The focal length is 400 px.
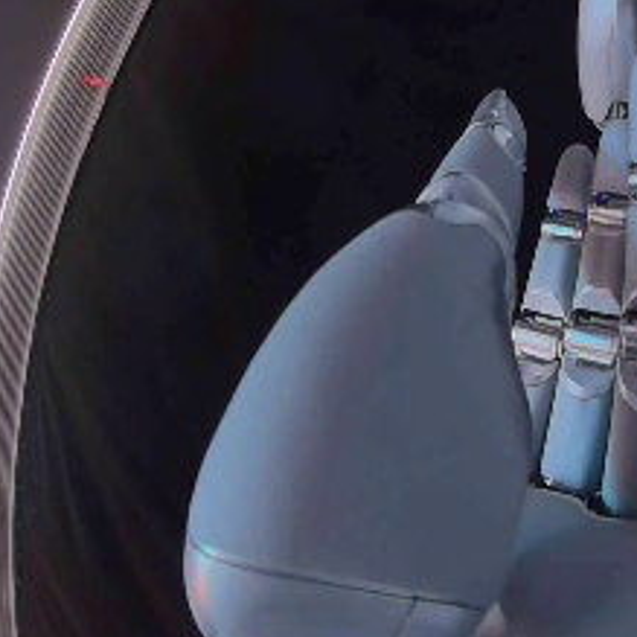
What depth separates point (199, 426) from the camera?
2.490 ft

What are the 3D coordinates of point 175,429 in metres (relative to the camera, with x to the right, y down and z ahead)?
(-0.293, 0.177, 0.796)

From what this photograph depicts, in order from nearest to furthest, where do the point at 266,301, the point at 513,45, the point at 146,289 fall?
the point at 513,45 → the point at 266,301 → the point at 146,289

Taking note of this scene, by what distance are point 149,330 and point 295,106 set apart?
49.7cm

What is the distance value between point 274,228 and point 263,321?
5.22 inches

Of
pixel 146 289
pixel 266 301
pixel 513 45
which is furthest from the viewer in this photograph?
pixel 146 289

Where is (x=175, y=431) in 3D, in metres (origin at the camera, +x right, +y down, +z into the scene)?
(-0.294, 0.182, 0.796)

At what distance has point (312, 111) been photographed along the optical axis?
0.706 metres

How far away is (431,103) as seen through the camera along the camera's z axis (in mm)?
573

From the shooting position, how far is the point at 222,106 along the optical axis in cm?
85.8

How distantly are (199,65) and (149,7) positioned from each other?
50.8 cm

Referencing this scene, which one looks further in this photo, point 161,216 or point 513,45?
point 161,216

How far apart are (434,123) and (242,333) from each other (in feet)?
1.437

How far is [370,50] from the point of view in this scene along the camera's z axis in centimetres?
65.5

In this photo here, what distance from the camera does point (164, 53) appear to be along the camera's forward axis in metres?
1.065

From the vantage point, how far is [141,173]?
39.43 inches

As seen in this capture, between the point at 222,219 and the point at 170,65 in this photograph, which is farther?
the point at 170,65

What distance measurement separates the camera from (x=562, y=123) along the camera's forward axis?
45.3 centimetres

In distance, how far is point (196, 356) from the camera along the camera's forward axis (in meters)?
0.784

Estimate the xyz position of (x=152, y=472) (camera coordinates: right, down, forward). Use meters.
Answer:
(-0.367, 0.262, 0.831)

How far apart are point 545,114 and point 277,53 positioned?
57.7 centimetres

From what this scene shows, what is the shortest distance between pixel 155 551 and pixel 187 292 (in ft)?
1.469
